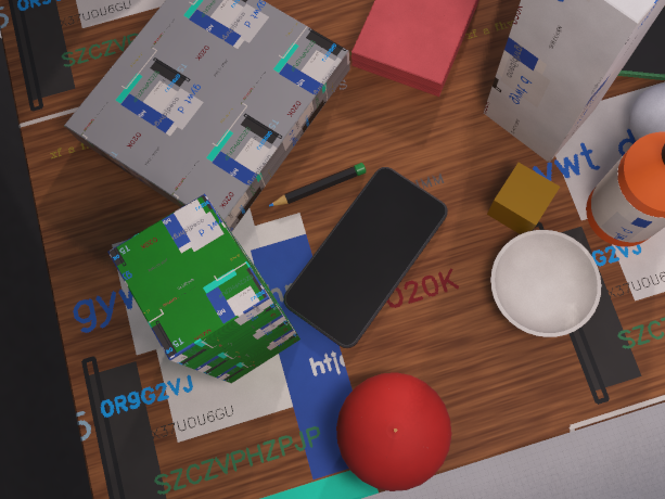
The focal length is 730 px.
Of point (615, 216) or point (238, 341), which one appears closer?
point (238, 341)

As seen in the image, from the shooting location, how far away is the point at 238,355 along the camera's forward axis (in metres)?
0.506

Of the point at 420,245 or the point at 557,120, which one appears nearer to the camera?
the point at 557,120

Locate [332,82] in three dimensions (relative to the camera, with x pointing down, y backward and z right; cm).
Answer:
(-14.4, -62.9, 0.0)

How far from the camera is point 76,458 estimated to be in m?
0.912

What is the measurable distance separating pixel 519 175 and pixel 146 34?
339 millimetres

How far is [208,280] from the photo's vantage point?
1.375ft

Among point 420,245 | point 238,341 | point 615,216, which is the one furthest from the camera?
point 420,245

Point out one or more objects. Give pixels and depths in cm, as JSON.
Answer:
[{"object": "bowl", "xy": [546, 283], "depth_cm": 58.9}, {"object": "box", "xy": [203, 293], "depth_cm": 41.7}, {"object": "pencil", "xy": [320, 184], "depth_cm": 61.6}, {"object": "phone", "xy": [366, 257], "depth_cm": 59.9}]

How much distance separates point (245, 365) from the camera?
0.553 metres

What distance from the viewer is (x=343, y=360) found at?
587mm

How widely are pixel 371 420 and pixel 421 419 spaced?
3.4 cm

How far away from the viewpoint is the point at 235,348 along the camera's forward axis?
1.587 ft

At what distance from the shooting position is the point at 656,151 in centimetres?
49.2

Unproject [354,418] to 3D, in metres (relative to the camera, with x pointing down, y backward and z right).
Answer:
(0.118, -0.509, 0.015)

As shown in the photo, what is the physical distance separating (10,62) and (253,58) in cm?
23.2

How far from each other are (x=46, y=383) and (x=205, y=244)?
1.847 ft

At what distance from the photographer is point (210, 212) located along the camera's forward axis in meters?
0.429
